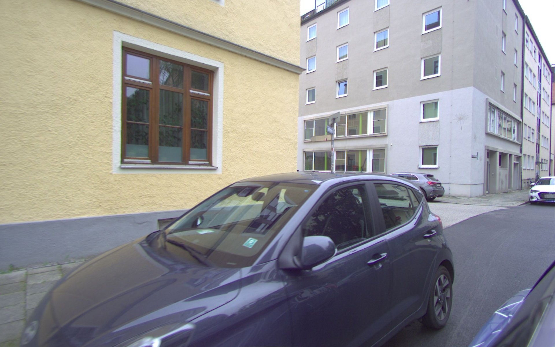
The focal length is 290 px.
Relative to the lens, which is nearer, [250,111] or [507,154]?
[250,111]

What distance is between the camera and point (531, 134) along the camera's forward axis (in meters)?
27.5

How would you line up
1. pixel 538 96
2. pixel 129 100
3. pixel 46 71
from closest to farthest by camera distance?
pixel 46 71, pixel 129 100, pixel 538 96

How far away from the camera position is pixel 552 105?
122ft

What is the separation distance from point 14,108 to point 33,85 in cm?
39

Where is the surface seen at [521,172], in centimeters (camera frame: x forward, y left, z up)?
(2513, -2164, -20)

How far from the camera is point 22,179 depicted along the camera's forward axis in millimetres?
3920

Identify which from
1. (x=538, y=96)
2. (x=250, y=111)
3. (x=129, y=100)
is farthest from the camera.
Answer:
(x=538, y=96)

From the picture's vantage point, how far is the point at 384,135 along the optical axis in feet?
66.8

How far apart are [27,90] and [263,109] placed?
13.6ft

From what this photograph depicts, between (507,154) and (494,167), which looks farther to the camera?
(507,154)

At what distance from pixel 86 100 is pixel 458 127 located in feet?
60.9

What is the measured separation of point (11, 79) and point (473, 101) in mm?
19533

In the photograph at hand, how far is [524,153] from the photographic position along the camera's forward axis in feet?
80.5

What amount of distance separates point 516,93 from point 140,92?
28.4 m

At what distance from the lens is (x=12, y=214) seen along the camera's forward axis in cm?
386

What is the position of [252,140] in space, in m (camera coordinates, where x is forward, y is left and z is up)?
(6.44, 0.47, 0.65)

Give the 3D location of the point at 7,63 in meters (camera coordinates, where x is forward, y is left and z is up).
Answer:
(3.78, 3.50, 1.35)

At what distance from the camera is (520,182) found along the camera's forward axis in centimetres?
2512

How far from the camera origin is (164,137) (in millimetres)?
5601

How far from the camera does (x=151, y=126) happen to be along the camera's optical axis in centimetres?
514

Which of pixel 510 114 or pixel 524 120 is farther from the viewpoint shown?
pixel 524 120

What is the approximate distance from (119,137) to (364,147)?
63.6ft
